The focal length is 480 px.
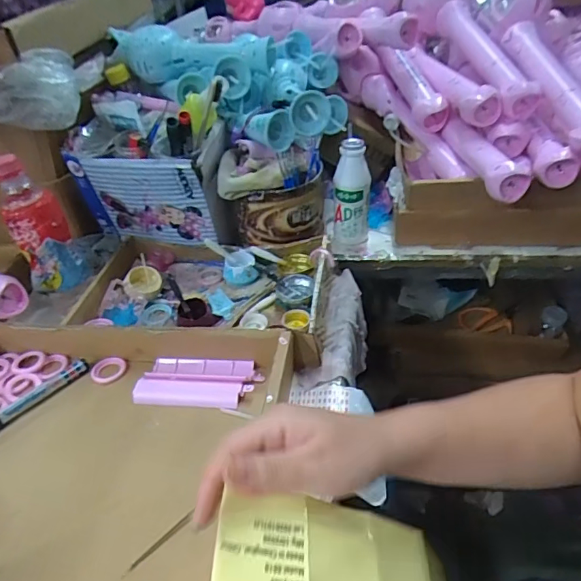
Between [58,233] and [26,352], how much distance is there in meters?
0.14

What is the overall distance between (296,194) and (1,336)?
391 mm

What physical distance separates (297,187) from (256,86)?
0.18 metres

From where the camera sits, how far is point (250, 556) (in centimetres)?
24.1

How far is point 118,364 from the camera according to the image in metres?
0.54

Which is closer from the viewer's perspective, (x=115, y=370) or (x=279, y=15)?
(x=115, y=370)

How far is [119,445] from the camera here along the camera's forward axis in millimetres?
457

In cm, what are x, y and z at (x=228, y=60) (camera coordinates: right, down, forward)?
(-7.7, -28.9, 60.1)

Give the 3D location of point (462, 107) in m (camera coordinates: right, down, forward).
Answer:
(0.228, -0.243, 0.632)

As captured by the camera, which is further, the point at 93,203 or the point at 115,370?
the point at 93,203

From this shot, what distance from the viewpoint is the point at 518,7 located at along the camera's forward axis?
2.320 feet

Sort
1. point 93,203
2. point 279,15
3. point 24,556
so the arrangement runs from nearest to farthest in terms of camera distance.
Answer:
point 24,556 → point 93,203 → point 279,15

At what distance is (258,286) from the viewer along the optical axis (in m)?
0.64

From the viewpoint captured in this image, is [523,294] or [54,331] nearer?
[54,331]

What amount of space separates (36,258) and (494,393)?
50.2cm

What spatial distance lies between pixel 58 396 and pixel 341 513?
0.35m

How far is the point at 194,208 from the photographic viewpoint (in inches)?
24.24

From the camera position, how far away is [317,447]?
26.8 centimetres

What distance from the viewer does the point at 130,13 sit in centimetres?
71.6

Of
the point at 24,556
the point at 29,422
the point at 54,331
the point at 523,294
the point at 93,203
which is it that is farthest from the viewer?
the point at 523,294

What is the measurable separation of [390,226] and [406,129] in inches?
5.88

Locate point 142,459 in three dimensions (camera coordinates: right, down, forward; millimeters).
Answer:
(-137, 157, 443)

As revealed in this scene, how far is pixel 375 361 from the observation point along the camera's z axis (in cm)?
89.7
